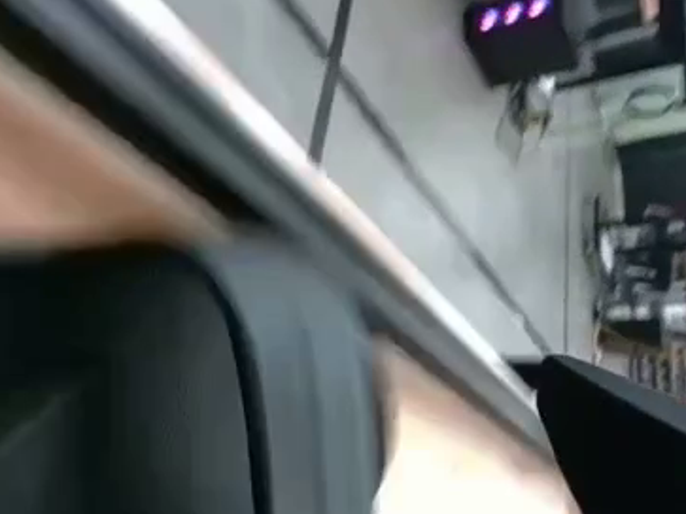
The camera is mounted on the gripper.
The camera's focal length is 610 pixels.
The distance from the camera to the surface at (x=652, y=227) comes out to 5.2 metres.
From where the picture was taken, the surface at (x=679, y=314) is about 5.0 metres away.
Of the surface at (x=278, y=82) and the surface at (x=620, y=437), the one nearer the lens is the surface at (x=620, y=437).
